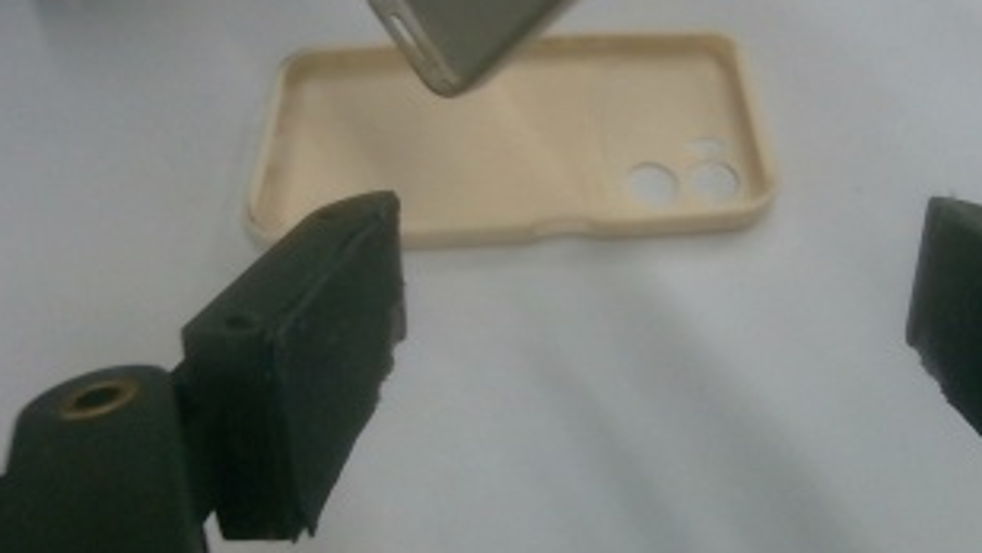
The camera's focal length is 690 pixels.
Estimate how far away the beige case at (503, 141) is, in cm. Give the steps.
Actual span: about 16.9 cm
Edges: (258, 154), (753, 128)
Span in pixels = sqrt((753 - 258)^2 + (154 - 128)^2) = 496 px
Depth = focal length * actual span / span in pixels = 690 * 16.9 / 496 = 23.5 cm
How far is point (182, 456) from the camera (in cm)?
5.7
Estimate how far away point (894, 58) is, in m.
0.26
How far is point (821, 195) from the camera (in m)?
0.23
